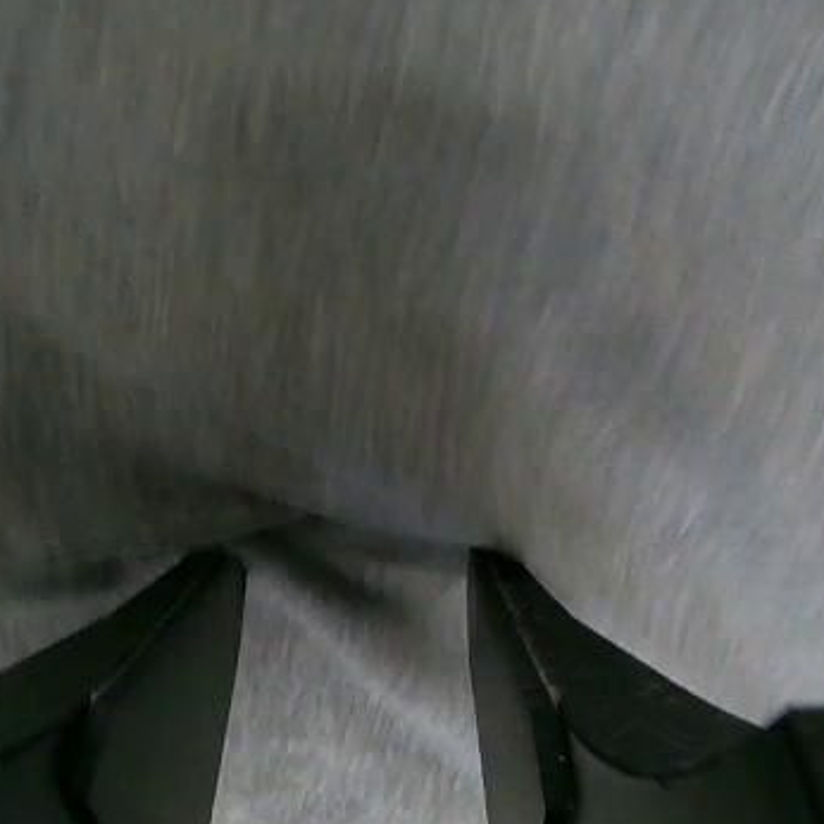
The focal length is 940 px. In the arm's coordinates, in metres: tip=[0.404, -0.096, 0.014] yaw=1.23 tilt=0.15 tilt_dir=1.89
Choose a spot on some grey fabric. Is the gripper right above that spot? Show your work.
Grey fabric: at (675, 239)
Spot straight below the gripper: (348, 542)
Offset right in the image ≈ 0.042 m
Offset up in the image ≈ 0.054 m
Image right, in the arm's axes = (cos(yaw), sin(yaw)) = (cos(1.23), sin(1.23)) = (0.334, 0.942)
Image up, in the arm's axes = (-sin(yaw), cos(yaw)) = (-0.942, 0.334)
Move = offset right × image right + offset up × image up = 0.042 × (0.334, 0.942) + 0.054 × (-0.942, 0.334) = (-0.037, 0.058) m
New position = tip + move = (0.404, -0.096) + (-0.037, 0.058) = (0.367, -0.038) m
Distance to move = √((-0.037)² + 0.058²) = 0.069 m
Lined up (within 0.02 m)? 0.069 ≥ 0.02, so no
